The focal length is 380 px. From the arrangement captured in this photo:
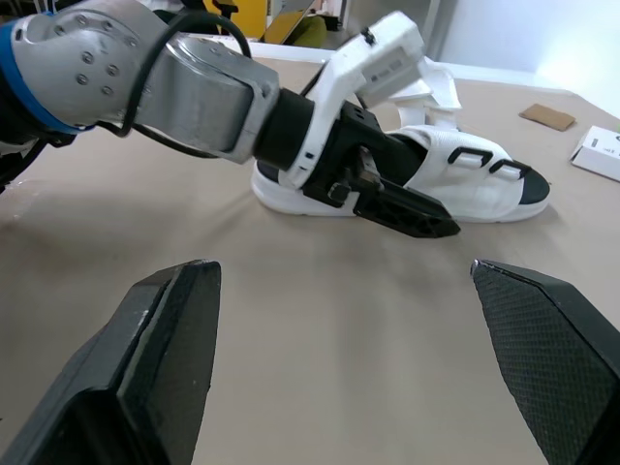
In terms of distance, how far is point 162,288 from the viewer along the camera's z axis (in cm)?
7.2

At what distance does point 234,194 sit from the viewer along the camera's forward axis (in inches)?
11.99

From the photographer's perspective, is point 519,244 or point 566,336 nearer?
point 566,336

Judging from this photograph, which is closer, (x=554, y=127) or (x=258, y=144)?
(x=258, y=144)

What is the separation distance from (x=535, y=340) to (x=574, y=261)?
11.12 inches

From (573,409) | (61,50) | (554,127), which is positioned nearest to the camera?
(573,409)

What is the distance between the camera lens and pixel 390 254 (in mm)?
273

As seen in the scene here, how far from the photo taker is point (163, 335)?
63 mm

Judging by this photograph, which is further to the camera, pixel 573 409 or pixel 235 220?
pixel 235 220

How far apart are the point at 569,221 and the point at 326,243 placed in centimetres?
24.2

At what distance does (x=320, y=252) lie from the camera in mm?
264

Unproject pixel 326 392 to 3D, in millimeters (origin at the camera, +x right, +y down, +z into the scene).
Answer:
(8, 78, 185)

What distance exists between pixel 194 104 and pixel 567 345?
0.20m

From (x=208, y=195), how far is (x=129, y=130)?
9.6 centimetres

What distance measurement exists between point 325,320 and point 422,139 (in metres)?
0.15

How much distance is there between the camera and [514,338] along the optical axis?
8.3 centimetres

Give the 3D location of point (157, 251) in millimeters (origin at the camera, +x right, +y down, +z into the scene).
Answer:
(-99, 11, 243)

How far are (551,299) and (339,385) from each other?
0.451 ft

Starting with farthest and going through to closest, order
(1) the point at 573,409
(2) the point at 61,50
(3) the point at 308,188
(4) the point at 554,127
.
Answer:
(4) the point at 554,127 > (3) the point at 308,188 > (2) the point at 61,50 > (1) the point at 573,409

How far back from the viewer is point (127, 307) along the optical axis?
6.7 centimetres

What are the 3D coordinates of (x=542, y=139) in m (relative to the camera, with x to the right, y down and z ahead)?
(0.310, -0.125, 0.503)

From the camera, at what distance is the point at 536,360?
0.245ft

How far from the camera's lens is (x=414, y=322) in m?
0.23
